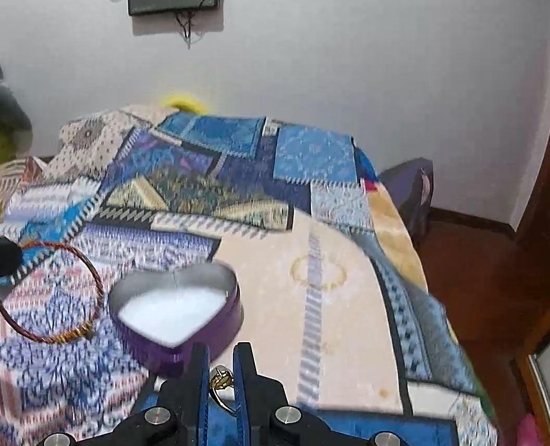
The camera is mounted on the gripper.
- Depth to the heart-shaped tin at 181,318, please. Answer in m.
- 0.212 m
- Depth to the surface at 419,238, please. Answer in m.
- 1.444 m
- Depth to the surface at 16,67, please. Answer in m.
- 1.171 m
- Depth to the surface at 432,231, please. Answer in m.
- 1.660 m
